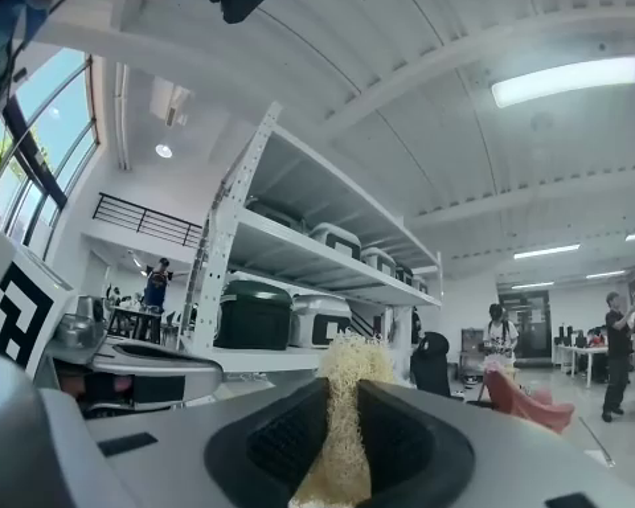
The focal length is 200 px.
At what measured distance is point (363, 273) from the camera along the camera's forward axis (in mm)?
924

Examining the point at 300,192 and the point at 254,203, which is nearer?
the point at 254,203

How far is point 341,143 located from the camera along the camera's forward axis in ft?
6.40

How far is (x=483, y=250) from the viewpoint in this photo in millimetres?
3361

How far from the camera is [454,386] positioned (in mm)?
3142

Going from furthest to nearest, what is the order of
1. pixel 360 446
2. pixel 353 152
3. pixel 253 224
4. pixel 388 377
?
pixel 353 152 > pixel 253 224 > pixel 388 377 > pixel 360 446

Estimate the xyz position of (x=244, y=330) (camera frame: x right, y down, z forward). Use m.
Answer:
(-0.255, 0.251, 0.639)

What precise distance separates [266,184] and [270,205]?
0.979 ft

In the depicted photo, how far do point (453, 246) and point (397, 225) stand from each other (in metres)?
3.13

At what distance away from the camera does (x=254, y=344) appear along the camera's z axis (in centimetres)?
65.2

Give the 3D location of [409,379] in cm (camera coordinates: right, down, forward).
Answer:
(97.1, 134.2, 174.4)

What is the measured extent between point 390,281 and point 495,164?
1.99m

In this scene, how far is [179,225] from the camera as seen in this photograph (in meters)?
5.60

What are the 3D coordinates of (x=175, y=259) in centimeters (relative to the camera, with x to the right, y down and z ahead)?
(-400.1, 6.8, 515.6)

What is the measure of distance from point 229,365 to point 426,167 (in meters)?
2.46

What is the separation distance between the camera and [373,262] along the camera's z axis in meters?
1.20

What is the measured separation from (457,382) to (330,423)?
532.3cm

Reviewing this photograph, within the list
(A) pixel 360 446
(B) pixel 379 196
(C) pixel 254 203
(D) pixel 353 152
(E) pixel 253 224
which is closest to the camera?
(A) pixel 360 446

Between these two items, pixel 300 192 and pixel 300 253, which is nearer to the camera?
pixel 300 253

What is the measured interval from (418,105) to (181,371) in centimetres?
207.9

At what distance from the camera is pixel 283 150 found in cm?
85.9

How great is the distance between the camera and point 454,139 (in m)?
1.57

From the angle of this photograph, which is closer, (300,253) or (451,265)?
(300,253)
